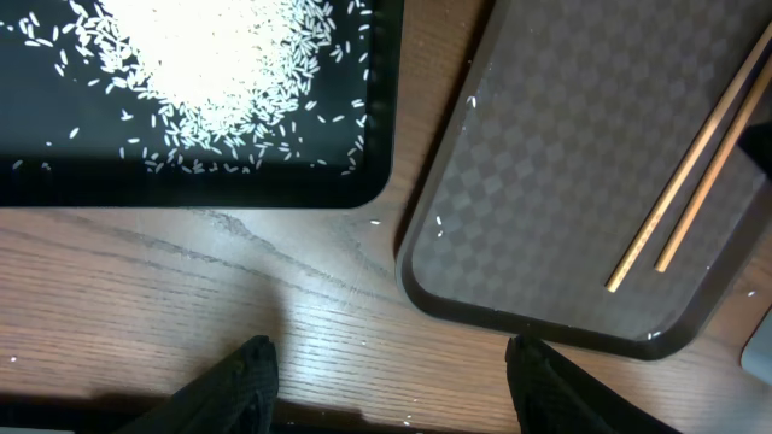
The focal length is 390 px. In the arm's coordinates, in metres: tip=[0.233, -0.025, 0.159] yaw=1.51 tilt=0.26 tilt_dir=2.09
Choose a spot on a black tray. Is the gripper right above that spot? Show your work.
Black tray: at (50, 104)
Going straight down, the gripper lands at: (334, 201)
Gap right in the picture ≈ -0.146 m
Gap up in the picture ≈ 0.052 m
Picture right, in the arm's axes = (cos(yaw), sin(yaw)) = (cos(1.51), sin(1.51)) = (0.061, 0.998)
Picture up, in the arm's axes = (-sin(yaw), cos(yaw)) = (-0.998, 0.061)
Move = gap right × picture right + gap up × picture up = -0.146 × (0.061, 0.998) + 0.052 × (-0.998, 0.061) = (-0.061, -0.143) m
New position = tip + move = (0.233, -0.025) + (-0.061, -0.143) = (0.172, -0.168) m
Distance to move = √((-0.061)² + (-0.143)²) = 0.155 m
Lined up (within 0.02 m)? 0.155 ≥ 0.02, so no
